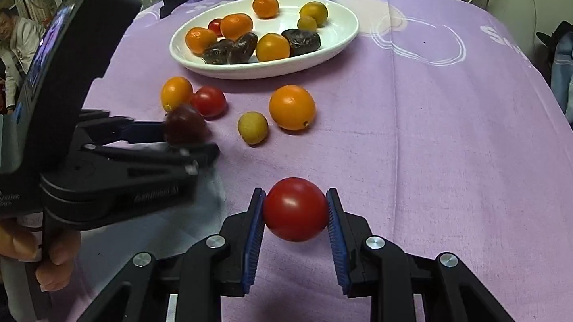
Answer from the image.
Prompt: Is the red tomato more than 3 in wide, edge to edge?
A. No
B. Yes
Response: A

Prompt: From the camera's point of view, is the purple cloth or the red tomato farther away?
A. the red tomato
B. the purple cloth
Response: B

